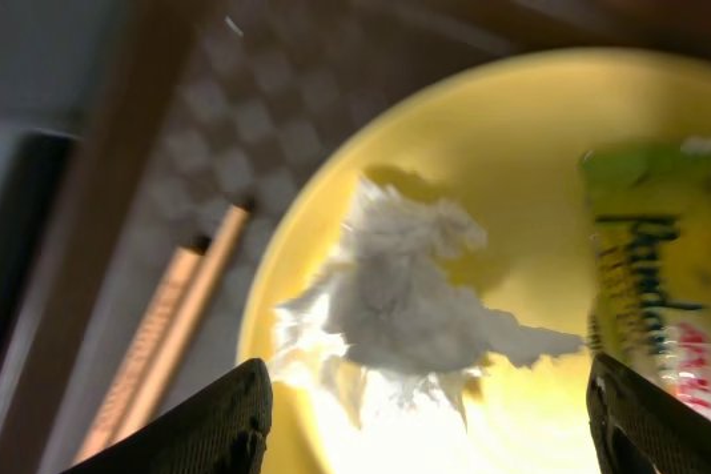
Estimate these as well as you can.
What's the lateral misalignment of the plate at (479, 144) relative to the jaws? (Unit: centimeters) That's 1.7 centimeters to the right.
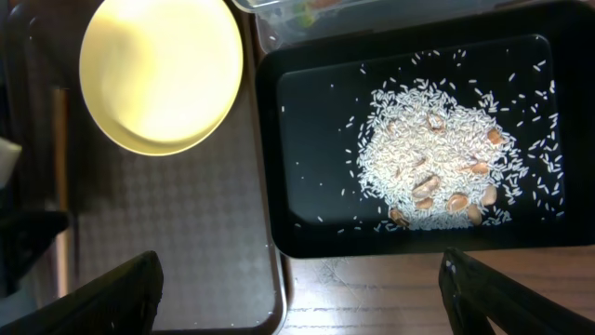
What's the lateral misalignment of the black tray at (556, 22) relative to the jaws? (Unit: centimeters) That's 21.1 centimeters to the right.
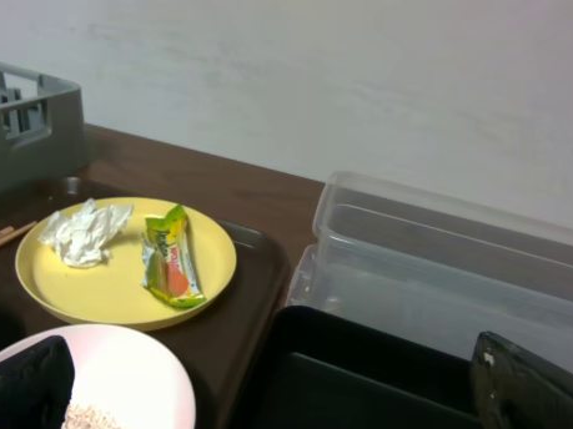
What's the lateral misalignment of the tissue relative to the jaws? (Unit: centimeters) That's 16.8 centimeters to the left.
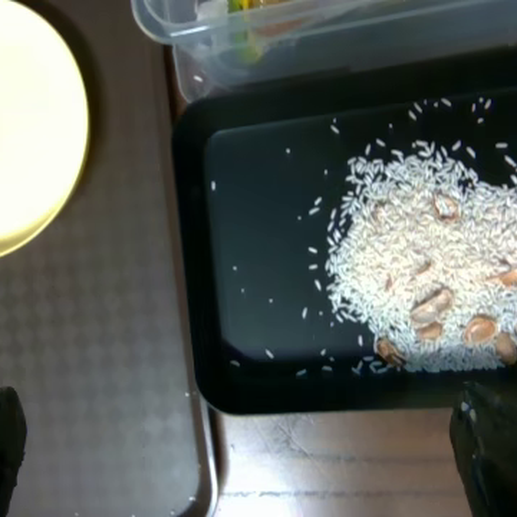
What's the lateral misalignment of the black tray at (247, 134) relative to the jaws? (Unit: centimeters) That's 1.1 centimeters to the right.
